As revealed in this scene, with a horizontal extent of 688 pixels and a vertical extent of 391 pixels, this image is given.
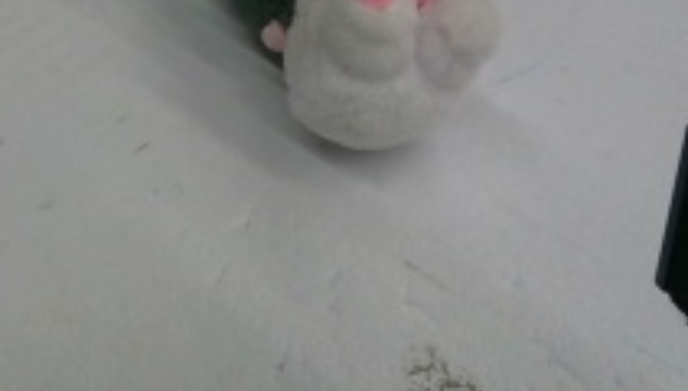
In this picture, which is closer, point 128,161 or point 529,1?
point 128,161

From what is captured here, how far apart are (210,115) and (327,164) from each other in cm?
4.0

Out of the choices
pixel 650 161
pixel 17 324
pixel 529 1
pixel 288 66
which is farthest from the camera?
pixel 529 1

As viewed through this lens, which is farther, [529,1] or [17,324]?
[529,1]

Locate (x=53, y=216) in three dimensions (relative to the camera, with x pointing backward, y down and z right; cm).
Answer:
(-18.2, 0.6, -7.8)

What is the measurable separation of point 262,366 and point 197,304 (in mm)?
22

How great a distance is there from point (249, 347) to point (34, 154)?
3.50 inches

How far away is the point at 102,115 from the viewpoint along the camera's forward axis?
0.688ft

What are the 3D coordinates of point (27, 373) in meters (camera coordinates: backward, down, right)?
(-0.153, 0.040, -0.070)

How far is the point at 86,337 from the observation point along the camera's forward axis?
0.527ft

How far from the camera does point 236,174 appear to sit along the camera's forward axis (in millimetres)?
198

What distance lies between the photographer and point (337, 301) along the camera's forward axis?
174 mm

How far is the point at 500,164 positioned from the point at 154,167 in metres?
0.10

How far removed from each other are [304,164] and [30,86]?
0.311 feet

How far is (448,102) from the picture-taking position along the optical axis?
0.630 ft

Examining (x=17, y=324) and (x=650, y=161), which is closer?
(x=17, y=324)

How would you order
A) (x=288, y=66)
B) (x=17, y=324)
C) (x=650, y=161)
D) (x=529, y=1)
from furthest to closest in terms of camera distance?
(x=529, y=1)
(x=650, y=161)
(x=288, y=66)
(x=17, y=324)

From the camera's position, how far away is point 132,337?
16.2cm

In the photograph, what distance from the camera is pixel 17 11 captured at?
243 mm

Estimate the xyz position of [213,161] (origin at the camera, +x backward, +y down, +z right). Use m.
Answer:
(-0.201, -0.010, -0.038)

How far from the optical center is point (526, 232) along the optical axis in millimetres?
194

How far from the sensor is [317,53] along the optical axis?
0.18m

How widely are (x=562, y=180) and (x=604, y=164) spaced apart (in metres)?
0.01
